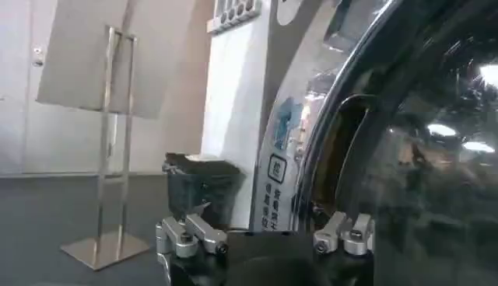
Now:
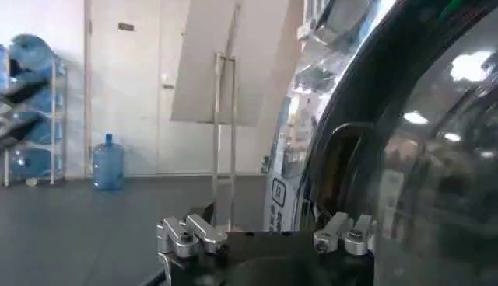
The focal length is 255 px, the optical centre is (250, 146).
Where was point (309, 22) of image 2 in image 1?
[219, 17]
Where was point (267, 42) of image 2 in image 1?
[173, 27]
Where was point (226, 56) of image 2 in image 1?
[123, 32]
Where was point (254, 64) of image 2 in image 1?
[156, 49]
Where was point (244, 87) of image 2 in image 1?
[144, 73]
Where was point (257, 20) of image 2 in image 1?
[163, 0]
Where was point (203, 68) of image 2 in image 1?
[90, 41]
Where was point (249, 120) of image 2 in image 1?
[148, 112]
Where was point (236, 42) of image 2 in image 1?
[136, 19]
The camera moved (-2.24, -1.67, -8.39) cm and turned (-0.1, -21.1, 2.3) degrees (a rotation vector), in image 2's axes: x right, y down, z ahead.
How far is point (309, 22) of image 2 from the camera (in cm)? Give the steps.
Match in image 1: (219, 17)
Lens distortion: small
Corrected for the turn = (219, 17) rotated by (0.1, 21.1, -2.3) degrees = (309, 13)
Parallax in y = 13 - 22 = -9 px, too small to triangulate
Depth ≈ 187.5 cm
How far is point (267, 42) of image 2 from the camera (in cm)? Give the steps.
Match in image 1: (173, 27)
Lens distortion: small
Corrected for the turn = (173, 27) rotated by (0.1, 21.1, -2.3) degrees = (265, 33)
Parallax in y = 33 - 42 = -9 px, too small to triangulate
Depth ≈ 152.5 cm
